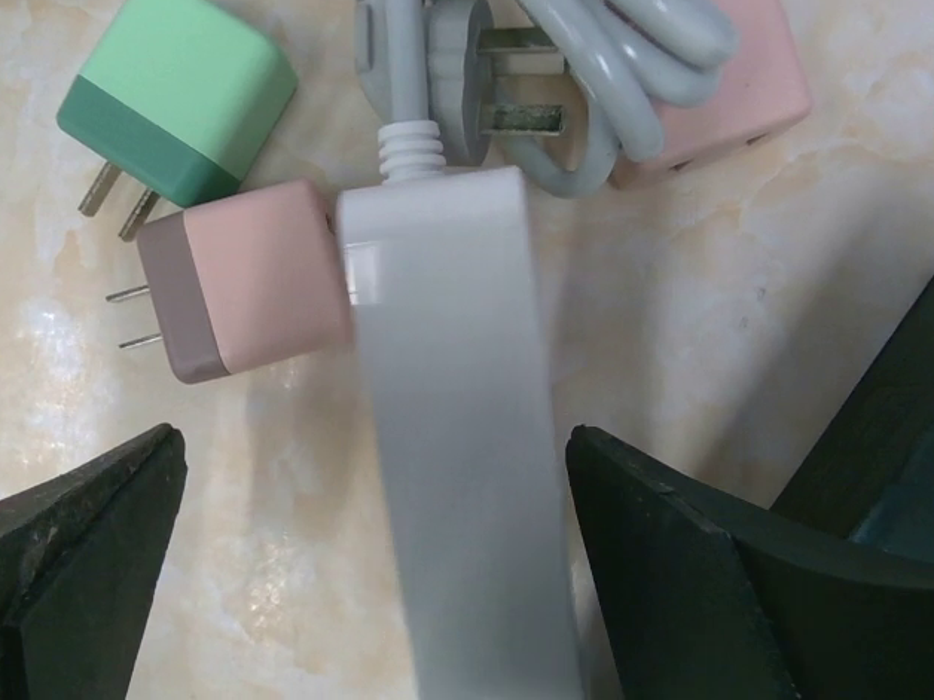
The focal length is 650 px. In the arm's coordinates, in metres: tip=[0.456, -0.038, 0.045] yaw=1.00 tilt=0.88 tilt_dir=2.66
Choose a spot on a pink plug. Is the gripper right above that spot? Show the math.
Pink plug: pixel (241, 254)
Where the gripper would land: (392, 423)
Gap right in the image ≈ -0.033 m
Gap up in the image ≈ 0.042 m
Image right, in the arm's axes = (cos(yaw), sin(yaw)) = (cos(1.00), sin(1.00)) = (0.540, 0.841)
Image up, in the arm's axes = (-sin(yaw), cos(yaw)) = (-0.841, 0.540)
Move = gap right × image right + gap up × image up = -0.033 × (0.540, 0.841) + 0.042 × (-0.841, 0.540) = (-0.053, -0.005) m
New position = tip + move = (0.456, -0.038) + (-0.053, -0.005) = (0.403, -0.043) m
Distance to move = √((-0.053)² + (-0.005)²) = 0.053 m
Lined up (within 0.02 m)? 0.053 ≥ 0.02, so no
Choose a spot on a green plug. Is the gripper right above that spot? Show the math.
Green plug: pixel (185, 83)
Where the gripper would land: (392, 423)
Gap right in the image ≈ -0.047 m
Gap up in the image ≈ 0.083 m
Image right, in the arm's axes = (cos(yaw), sin(yaw)) = (cos(1.00), sin(1.00)) = (0.540, 0.841)
Image up, in the arm's axes = (-sin(yaw), cos(yaw)) = (-0.841, 0.540)
Move = gap right × image right + gap up × image up = -0.047 × (0.540, 0.841) + 0.083 × (-0.841, 0.540) = (-0.095, 0.005) m
New position = tip + move = (0.456, -0.038) + (-0.095, 0.005) = (0.361, -0.033) m
Distance to move = √((-0.095)² + 0.005²) = 0.095 m
Lined up (within 0.02 m)? 0.095 ≥ 0.02, so no
